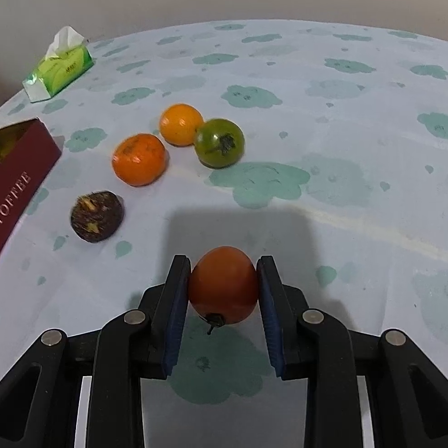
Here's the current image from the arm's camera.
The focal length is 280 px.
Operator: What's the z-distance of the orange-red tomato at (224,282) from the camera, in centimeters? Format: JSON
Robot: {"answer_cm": 10.4}
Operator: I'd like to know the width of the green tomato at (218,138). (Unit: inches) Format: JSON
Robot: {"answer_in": 1.4}
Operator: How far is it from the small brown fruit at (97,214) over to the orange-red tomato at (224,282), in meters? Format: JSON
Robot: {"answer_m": 0.110}
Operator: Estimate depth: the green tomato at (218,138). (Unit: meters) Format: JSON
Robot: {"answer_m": 0.189}
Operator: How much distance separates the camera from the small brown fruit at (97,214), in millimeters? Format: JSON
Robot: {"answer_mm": 172}
